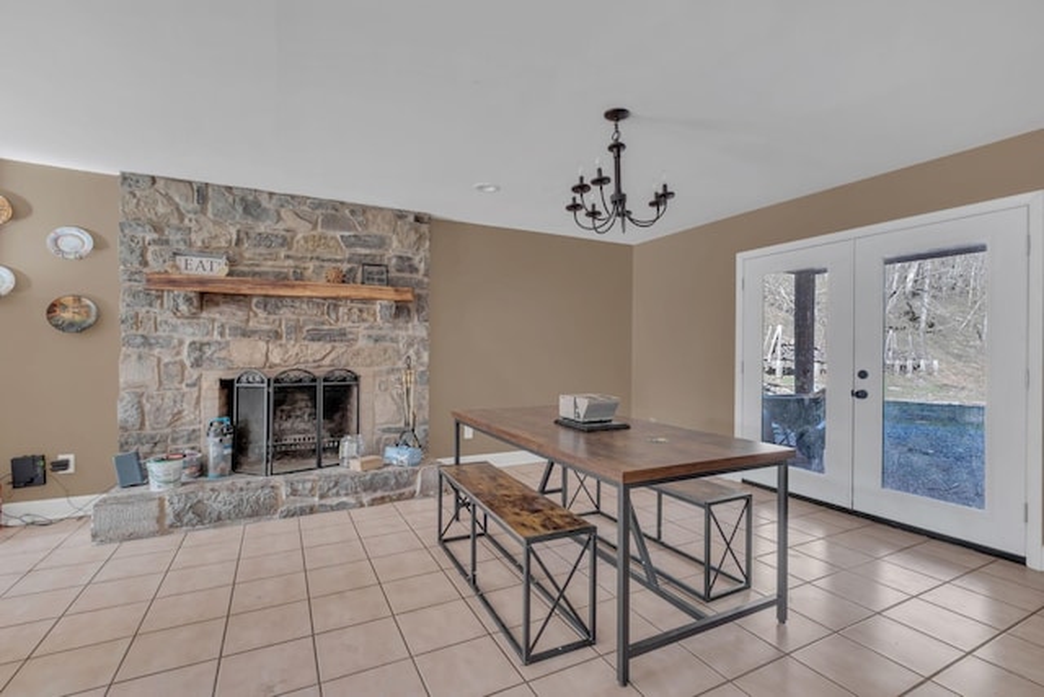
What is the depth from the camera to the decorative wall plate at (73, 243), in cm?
330.7
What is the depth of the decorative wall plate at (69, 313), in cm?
329.9
